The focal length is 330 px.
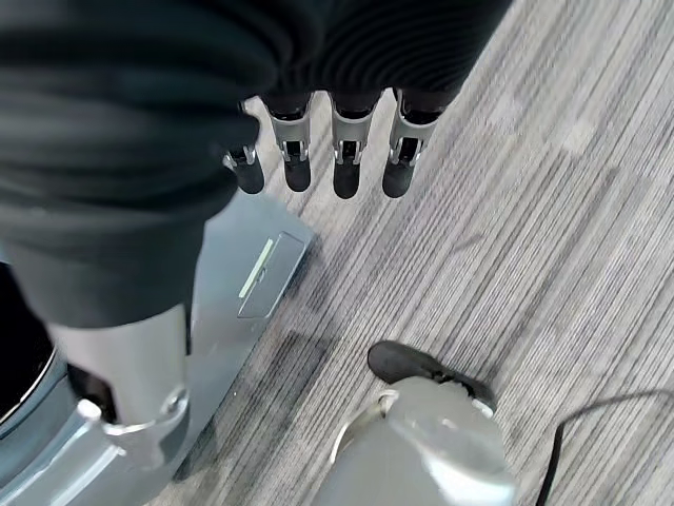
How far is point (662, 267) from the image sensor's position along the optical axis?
0.440m

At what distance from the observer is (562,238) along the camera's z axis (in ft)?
1.563

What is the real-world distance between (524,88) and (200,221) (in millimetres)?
631

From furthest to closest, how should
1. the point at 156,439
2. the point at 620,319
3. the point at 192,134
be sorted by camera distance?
the point at 620,319
the point at 156,439
the point at 192,134

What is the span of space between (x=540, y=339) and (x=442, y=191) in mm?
259

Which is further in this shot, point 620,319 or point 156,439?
point 620,319

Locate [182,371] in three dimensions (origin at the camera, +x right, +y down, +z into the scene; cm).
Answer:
(-3.1, 2.3, 7.5)

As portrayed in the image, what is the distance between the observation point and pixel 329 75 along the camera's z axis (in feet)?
0.255

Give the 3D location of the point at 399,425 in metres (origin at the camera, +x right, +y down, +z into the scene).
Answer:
(0.057, 0.113, 0.239)

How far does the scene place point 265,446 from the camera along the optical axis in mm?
541

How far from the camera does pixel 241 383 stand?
0.566 meters

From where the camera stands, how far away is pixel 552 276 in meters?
0.474

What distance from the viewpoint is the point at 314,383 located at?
539 mm

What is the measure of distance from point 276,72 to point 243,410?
581mm

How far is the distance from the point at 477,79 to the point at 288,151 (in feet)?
1.742

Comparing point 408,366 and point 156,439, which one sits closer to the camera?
point 156,439

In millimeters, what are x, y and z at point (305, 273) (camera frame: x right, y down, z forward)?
(-25, 10, 571)

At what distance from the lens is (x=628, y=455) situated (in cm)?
42.6

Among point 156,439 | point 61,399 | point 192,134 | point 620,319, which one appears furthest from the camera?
point 620,319

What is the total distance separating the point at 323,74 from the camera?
0.077m

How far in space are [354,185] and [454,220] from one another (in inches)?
15.34

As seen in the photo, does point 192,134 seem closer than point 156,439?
Yes

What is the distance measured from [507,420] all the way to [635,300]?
236 millimetres
